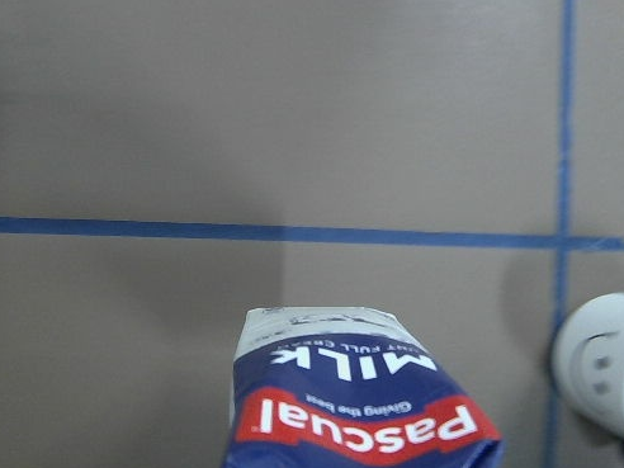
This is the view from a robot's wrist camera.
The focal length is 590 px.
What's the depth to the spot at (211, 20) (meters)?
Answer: About 0.375 meters.
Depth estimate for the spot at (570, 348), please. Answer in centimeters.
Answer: It's about 38.5 centimeters away.
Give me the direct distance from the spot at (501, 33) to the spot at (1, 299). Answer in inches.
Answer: Close to 14.5 inches.
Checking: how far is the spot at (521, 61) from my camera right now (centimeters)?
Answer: The depth is 40.7 centimeters.
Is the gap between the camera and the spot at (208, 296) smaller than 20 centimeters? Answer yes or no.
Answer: No.
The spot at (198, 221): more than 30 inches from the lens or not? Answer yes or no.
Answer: No.
